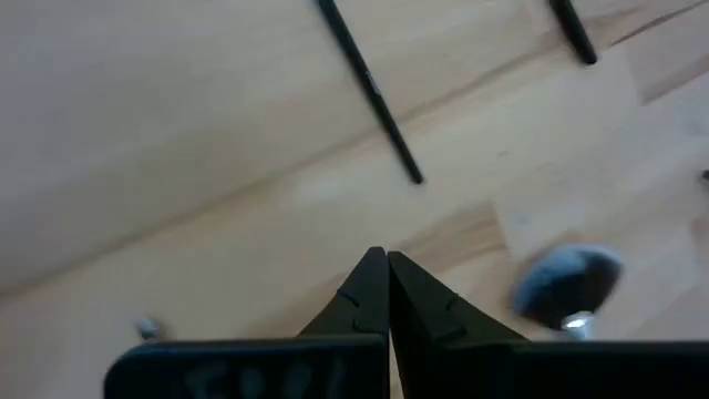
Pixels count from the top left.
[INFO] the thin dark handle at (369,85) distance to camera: 0.17 meters.
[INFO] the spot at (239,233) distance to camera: 0.15 meters.
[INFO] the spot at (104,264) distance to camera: 0.14 meters.
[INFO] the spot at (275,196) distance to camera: 0.16 meters.
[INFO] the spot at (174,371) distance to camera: 0.04 meters.
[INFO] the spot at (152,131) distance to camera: 0.14 meters.
